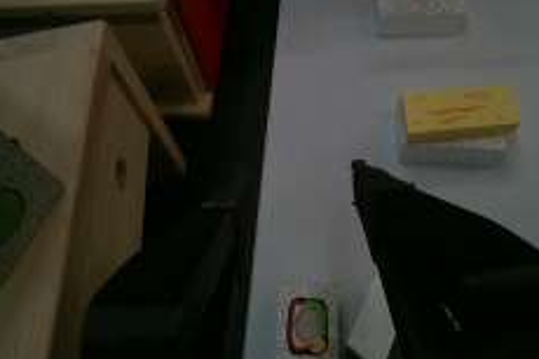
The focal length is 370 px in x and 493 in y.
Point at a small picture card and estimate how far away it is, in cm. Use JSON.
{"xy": [308, 315], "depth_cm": 21.9}
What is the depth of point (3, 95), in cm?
17.3
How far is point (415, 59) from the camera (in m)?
0.293
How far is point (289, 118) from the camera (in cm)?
28.7
